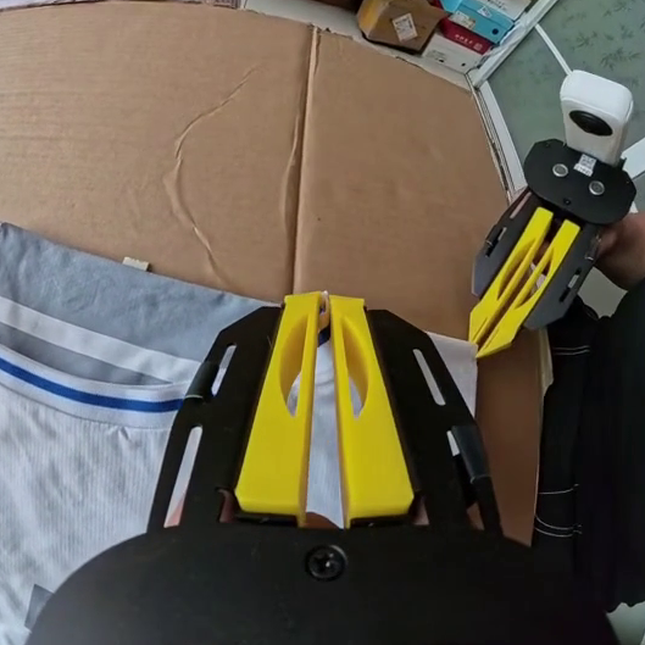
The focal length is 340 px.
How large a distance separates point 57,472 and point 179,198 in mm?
297

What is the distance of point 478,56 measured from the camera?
1980 mm

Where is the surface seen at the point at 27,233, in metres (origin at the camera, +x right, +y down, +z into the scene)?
(-0.298, -0.084, 0.262)

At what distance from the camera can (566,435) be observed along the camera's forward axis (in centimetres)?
44.5

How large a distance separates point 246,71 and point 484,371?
0.52 meters

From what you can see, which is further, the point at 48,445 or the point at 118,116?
the point at 118,116

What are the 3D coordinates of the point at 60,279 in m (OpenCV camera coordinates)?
(-0.250, -0.037, 0.270)

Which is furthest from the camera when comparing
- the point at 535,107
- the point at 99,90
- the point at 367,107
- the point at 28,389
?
the point at 535,107

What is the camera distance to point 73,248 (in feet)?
0.95

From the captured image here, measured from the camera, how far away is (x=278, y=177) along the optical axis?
37.7cm

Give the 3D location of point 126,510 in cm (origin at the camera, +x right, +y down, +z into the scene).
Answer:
(-16.9, 16.6, 24.7)

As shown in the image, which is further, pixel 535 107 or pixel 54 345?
pixel 535 107

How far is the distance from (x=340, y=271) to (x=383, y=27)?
2.40 meters

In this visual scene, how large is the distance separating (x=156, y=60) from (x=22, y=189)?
0.26 meters

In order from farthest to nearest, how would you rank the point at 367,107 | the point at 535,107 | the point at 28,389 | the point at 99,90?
1. the point at 535,107
2. the point at 367,107
3. the point at 99,90
4. the point at 28,389

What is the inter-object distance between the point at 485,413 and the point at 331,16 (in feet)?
8.89

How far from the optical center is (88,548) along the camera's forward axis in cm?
22.8

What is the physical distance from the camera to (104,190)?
313 millimetres

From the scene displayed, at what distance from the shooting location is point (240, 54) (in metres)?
0.41

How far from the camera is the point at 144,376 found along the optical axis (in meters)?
0.27

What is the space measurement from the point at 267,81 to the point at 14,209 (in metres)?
0.37

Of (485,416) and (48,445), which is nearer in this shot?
(48,445)

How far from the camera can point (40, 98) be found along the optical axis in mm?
305
